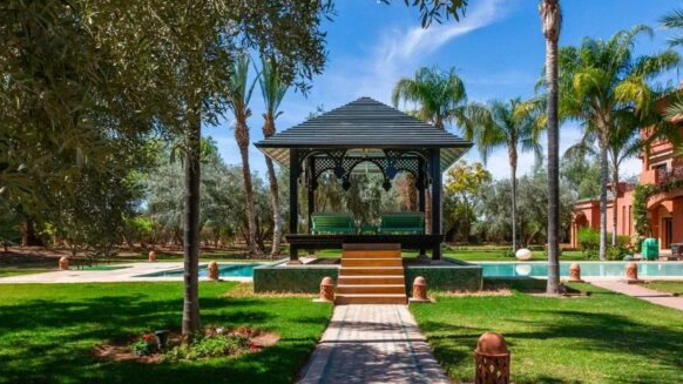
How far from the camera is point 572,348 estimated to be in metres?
8.29

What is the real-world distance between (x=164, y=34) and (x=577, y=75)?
25116 millimetres

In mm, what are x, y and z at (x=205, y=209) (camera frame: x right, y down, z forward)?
(-8156, 1065, 34675)

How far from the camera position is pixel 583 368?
709 centimetres

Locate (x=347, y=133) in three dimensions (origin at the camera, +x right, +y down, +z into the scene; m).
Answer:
(0.25, -1.84, 17.43)

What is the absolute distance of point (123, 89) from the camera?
4.77 metres

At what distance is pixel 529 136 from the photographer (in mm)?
34971

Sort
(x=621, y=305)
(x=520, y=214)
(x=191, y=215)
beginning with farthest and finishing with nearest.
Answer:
(x=520, y=214)
(x=621, y=305)
(x=191, y=215)

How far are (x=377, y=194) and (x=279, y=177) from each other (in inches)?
297

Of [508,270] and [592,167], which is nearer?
[508,270]

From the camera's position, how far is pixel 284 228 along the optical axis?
124ft

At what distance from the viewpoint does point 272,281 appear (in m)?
15.4

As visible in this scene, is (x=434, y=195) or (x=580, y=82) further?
(x=580, y=82)

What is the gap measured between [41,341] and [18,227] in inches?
299

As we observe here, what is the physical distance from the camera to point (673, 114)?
1781cm

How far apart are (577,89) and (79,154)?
1075 inches

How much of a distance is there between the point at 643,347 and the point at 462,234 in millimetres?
41010

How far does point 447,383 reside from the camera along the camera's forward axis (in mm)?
6710

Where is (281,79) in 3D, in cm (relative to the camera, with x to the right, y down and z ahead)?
(-72, -138, 685)

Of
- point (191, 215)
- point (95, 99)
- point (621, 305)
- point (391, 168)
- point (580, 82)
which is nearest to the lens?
point (95, 99)

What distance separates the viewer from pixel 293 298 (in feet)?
47.4

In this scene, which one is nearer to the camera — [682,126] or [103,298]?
[103,298]

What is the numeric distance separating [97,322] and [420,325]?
20.7 ft
